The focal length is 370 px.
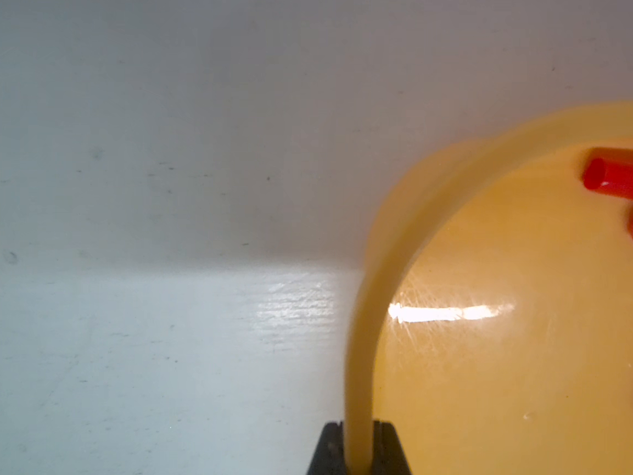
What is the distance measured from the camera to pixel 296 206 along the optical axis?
0.126 m

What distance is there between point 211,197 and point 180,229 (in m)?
0.015

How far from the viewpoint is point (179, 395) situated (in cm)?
15.2

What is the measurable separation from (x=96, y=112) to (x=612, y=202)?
0.172 meters

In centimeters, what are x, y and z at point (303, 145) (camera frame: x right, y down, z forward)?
(-0.3, -2.7, 11.9)

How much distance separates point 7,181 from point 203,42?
0.239 ft

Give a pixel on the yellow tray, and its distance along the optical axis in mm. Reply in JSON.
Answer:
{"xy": [500, 396], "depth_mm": 147}

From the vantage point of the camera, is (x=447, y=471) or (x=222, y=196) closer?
(x=222, y=196)

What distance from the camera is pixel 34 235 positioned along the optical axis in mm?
132

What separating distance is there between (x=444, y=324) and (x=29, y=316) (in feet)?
0.481

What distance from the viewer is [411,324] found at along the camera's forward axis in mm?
137

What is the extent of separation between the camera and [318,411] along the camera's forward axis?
0.154m

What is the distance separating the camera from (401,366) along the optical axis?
0.470 feet

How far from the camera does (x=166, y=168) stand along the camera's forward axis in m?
0.124

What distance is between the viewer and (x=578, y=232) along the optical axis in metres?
0.123

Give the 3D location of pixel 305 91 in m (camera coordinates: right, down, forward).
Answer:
(-0.003, -0.042, 0.114)

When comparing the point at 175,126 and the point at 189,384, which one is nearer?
the point at 175,126

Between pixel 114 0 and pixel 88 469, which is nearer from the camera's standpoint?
pixel 114 0
